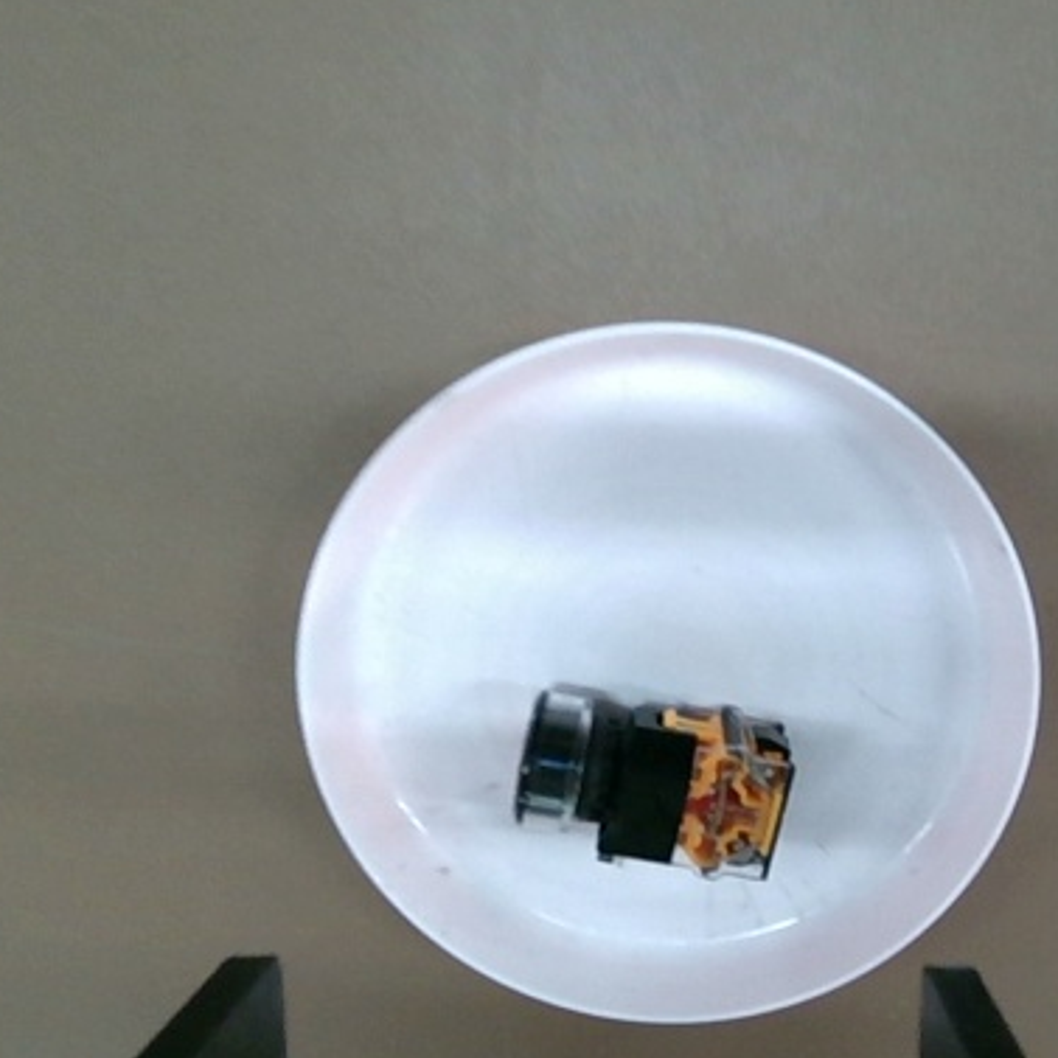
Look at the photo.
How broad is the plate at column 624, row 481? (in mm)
185 mm

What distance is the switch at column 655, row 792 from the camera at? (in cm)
The camera is 26.7 cm from the switch at column 655, row 792.

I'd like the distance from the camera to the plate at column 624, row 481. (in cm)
The plate at column 624, row 481 sits about 27.5 cm away.

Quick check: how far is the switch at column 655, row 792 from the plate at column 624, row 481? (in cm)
Just about 7.8 cm.

